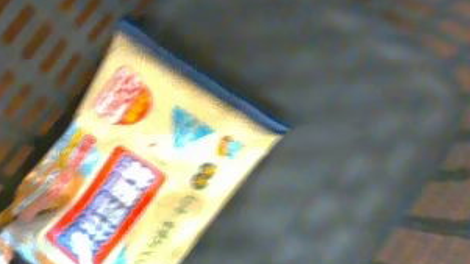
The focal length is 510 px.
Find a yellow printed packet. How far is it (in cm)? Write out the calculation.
Position in the image: (75, 256)
Edges: (47, 154), (185, 256)
Span in pixels = sqrt((185 - 47)**2 + (256 - 154)**2) = 172 px
Actual span ~ 11.7 cm
Depth = focal length * actual span / span in pixels = 510 * 11.7 / 172 = 34.7 cm
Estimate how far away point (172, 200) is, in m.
0.34
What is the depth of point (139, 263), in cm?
33.1
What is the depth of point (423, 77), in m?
0.35
